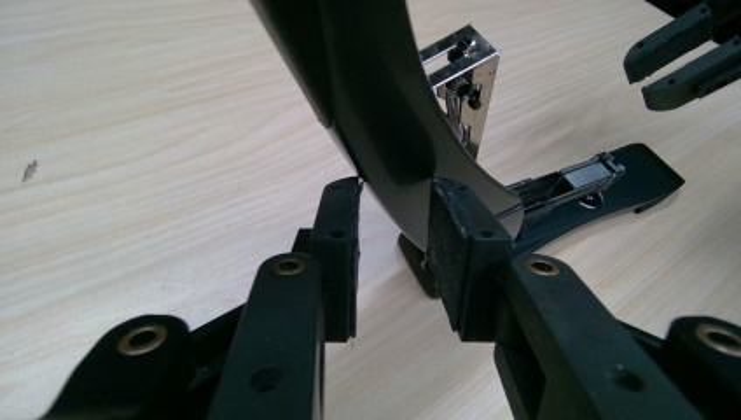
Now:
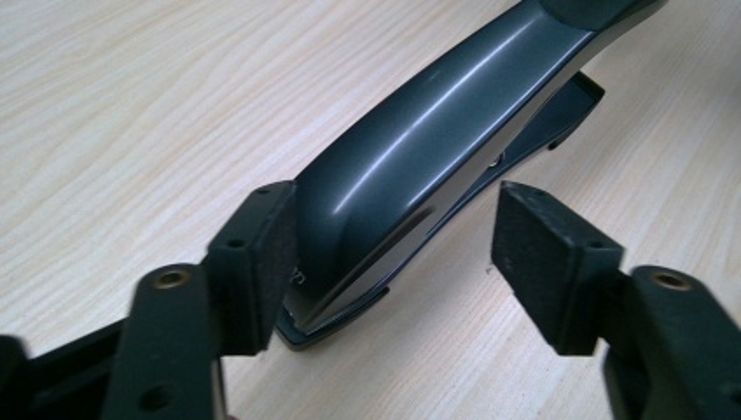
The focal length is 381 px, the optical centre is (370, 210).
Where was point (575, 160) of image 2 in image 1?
[655, 225]
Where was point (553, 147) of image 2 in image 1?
[638, 212]
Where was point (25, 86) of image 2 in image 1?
[258, 73]
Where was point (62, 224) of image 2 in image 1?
[272, 165]
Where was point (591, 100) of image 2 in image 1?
[674, 184]
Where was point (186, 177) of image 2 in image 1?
hidden
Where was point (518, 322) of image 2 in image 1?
hidden
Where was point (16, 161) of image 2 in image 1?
[247, 118]
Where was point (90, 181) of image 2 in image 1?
[293, 143]
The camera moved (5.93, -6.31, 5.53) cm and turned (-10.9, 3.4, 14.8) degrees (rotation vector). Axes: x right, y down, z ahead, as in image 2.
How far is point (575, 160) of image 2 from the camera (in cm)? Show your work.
In image 1: (655, 225)
Lens distortion: small
Corrected for the turn = (655, 225) rotated by (10.9, -3.4, -14.8) degrees = (614, 84)
Parallax in y = 84 - 160 = -76 px
Pixels from centre = 84 - 210 = -126 px
Depth = (focal length * move down - pixels from centre * move ahead) / parallax = (381 * (-6.31) - (-126) * 5.53) / (-76) = (-2404.11 - (-696.78)) / (-76) = -1707.33 / (-76) = 22.5 cm
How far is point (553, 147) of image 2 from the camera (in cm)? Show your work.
In image 1: (638, 212)
Lens distortion: small
Corrected for the turn = (638, 212) rotated by (10.9, -3.4, -14.8) degrees = (596, 75)
Parallax in y = 75 - 147 = -72 px
Pixels from centre = 75 - 210 = -135 px
Depth = (focal length * move down - pixels from centre * move ahead) / parallax = (381 * (-6.31) - (-135) * 5.53) / (-72) = (-2404.11 - (-746.55)) / (-72) = -1657.56 / (-72) = 23.0 cm
